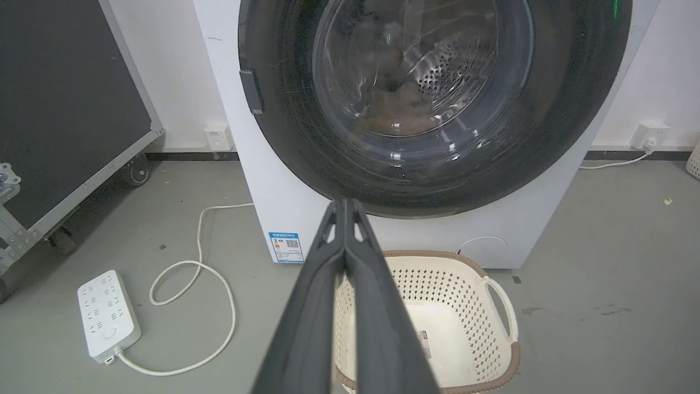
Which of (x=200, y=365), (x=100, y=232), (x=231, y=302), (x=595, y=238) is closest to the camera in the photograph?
(x=200, y=365)

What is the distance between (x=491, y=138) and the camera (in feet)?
1.356

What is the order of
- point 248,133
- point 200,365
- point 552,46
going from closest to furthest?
point 552,46, point 248,133, point 200,365

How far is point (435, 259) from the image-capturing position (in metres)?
0.538

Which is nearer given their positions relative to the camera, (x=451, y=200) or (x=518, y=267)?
(x=451, y=200)

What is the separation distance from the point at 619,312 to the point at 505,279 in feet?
0.799

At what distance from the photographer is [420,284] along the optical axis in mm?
580

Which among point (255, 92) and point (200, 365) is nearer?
point (255, 92)

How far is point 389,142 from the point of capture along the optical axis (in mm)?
488

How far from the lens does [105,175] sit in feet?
2.767

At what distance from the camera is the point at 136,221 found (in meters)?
0.887

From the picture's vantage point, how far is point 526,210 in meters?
0.523

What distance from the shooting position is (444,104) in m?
0.441

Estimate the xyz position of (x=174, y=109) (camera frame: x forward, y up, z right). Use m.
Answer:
(1.051, 0.331, -0.702)

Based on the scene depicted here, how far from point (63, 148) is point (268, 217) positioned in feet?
2.169

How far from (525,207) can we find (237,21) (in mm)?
584

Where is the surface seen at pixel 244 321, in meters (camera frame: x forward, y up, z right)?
(0.596, -0.293, -0.238)

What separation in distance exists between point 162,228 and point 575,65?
3.520 feet

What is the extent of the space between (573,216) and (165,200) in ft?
4.534

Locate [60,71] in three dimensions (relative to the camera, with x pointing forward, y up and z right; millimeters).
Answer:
(686, 333, -800)

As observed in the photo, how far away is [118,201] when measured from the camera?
989mm

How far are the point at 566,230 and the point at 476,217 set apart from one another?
43.9 cm

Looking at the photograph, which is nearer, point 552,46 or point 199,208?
point 552,46
